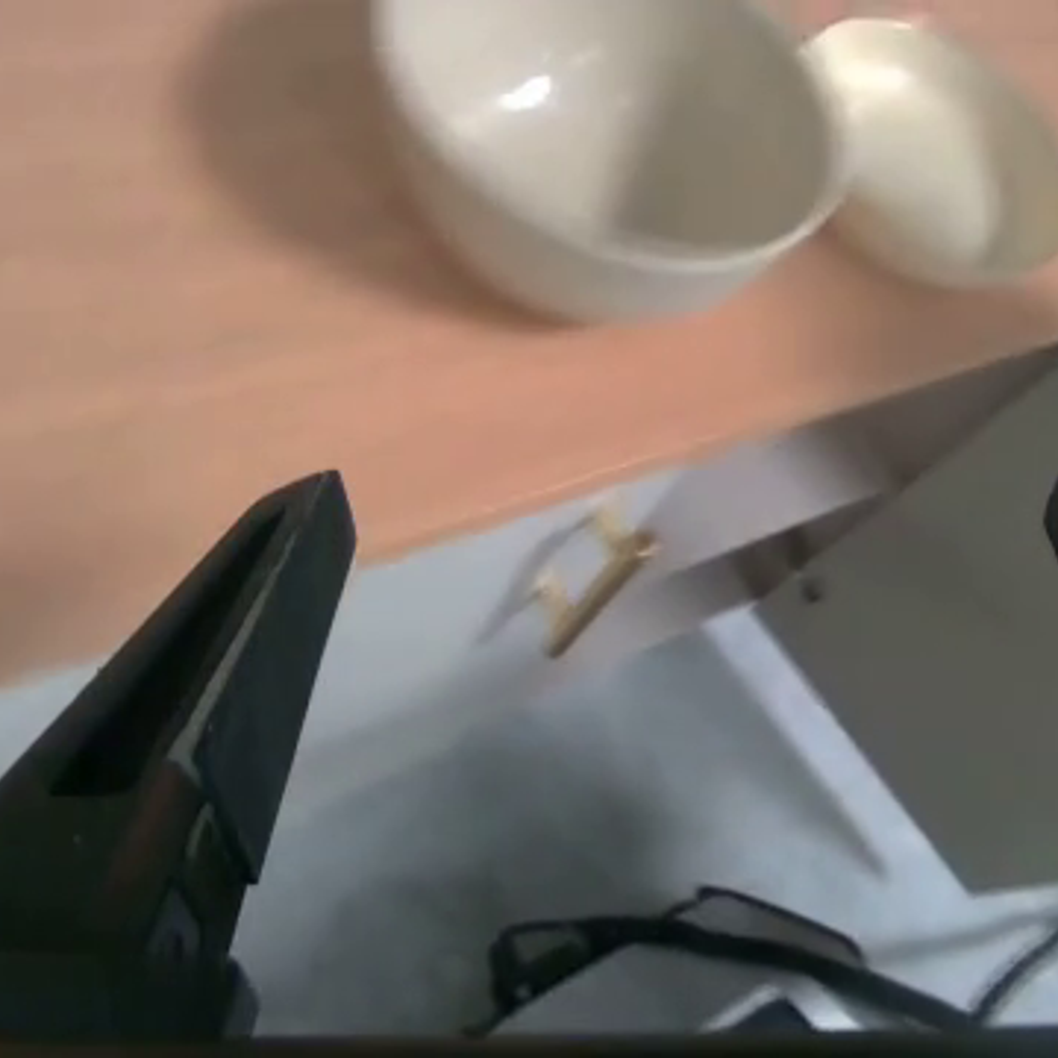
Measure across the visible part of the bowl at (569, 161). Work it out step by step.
Actual span: about 13.8 cm
Opposite edges: (404, 161), (841, 161)
Span in pixels = 841 - 404 = 437 px
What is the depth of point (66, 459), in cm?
23.8
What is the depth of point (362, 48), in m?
0.339
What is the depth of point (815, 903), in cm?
110.3
